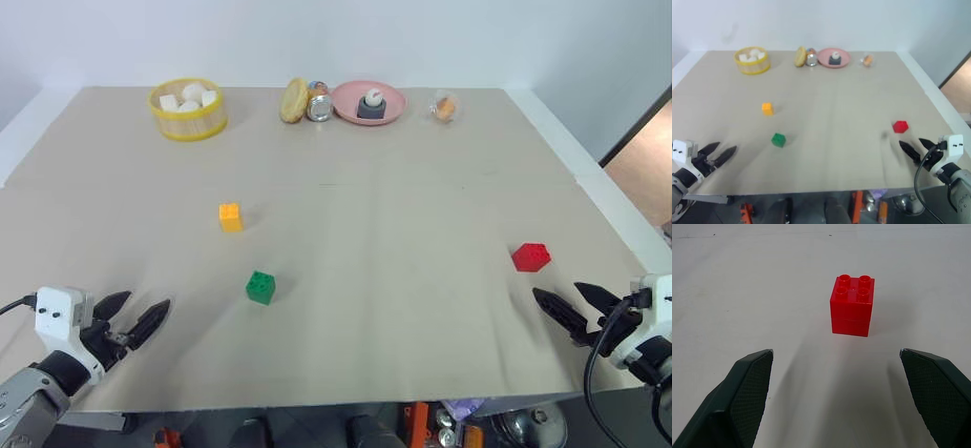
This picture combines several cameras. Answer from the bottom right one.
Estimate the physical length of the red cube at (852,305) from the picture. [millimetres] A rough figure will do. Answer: I make the red cube at (852,305) about 42 millimetres.
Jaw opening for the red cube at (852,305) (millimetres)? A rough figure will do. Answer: Looks like 27 millimetres.
